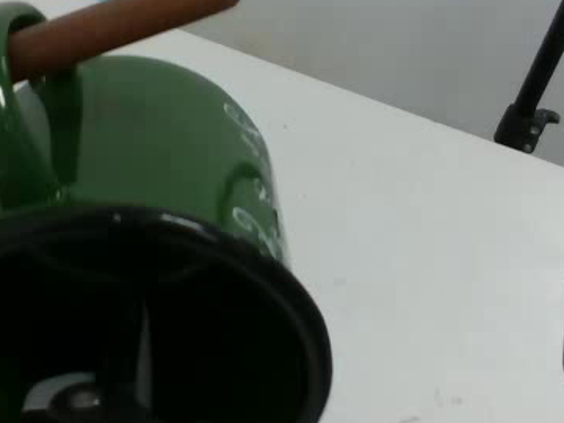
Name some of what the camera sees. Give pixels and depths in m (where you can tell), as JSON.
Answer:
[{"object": "round peg", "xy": [149, 5], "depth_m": 0.170}, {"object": "green mug", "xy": [165, 144]}]

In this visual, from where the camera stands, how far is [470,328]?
528mm

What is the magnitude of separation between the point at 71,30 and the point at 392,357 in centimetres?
35.8

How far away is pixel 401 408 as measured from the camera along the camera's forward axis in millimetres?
478

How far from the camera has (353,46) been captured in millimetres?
1103

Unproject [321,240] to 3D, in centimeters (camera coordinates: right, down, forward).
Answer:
(2.3, 1.7, 55.9)

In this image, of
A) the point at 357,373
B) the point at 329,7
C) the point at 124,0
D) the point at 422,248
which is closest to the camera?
the point at 124,0

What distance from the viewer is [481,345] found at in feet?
1.711

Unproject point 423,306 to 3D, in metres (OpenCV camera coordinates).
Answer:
(0.078, 0.052, 0.534)

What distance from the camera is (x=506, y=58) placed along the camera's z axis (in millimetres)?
1071

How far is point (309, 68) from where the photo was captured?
1133 millimetres

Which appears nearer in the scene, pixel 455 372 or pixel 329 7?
pixel 455 372

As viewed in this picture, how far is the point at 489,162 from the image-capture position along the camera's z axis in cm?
65.3

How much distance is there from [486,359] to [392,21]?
62.8cm

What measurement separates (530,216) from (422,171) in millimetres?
72

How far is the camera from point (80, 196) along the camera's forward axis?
17.1 cm

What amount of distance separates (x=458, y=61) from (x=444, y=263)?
0.568 metres

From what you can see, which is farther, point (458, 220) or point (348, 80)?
point (348, 80)
